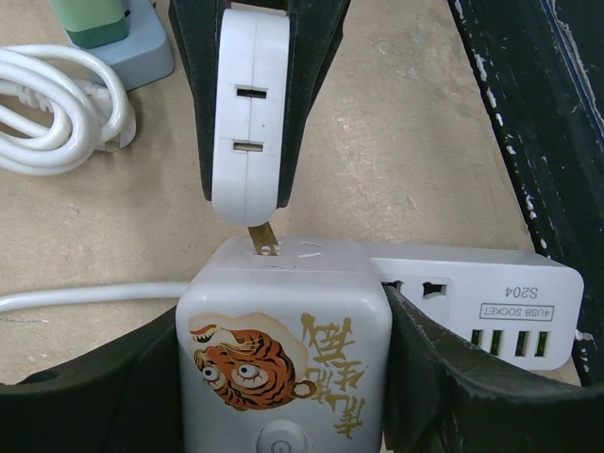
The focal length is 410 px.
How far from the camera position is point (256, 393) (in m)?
0.105

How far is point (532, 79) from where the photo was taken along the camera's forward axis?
0.247 meters

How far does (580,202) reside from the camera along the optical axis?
22.9cm

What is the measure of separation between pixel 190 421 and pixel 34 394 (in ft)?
0.176

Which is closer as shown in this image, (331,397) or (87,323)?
(331,397)

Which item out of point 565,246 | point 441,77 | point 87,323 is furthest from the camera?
point 441,77

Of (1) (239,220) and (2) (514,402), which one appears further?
(1) (239,220)

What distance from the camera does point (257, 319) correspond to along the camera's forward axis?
0.102 meters

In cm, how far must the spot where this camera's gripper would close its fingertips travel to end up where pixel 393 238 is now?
8.8

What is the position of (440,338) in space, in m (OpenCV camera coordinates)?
(0.033, 0.026, 0.094)

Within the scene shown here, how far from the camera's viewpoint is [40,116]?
22.0 cm

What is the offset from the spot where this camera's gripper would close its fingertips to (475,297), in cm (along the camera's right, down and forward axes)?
(7.5, 0.4, 1.9)

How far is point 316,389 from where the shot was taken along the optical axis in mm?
104

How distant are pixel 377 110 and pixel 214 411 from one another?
18.6 centimetres

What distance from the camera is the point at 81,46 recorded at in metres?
0.194

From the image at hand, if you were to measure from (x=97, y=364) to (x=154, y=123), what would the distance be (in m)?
0.167

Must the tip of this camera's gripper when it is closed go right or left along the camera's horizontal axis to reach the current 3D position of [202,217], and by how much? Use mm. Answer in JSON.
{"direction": "left", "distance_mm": 49}

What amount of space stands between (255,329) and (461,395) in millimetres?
53

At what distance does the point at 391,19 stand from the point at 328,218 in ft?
0.452

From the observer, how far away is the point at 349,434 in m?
0.107

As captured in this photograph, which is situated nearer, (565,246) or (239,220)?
(239,220)

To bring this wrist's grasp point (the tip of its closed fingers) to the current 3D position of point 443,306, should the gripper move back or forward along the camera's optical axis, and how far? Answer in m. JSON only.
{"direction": "forward", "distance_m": 0.019}

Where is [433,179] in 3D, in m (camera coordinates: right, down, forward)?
(0.075, -0.027, 0.228)

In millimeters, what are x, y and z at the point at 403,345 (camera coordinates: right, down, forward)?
(26, 31, 103)

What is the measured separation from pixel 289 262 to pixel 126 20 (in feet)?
0.524

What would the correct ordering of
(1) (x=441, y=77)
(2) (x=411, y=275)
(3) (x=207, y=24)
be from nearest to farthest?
(3) (x=207, y=24), (2) (x=411, y=275), (1) (x=441, y=77)

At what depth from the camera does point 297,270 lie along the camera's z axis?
111mm
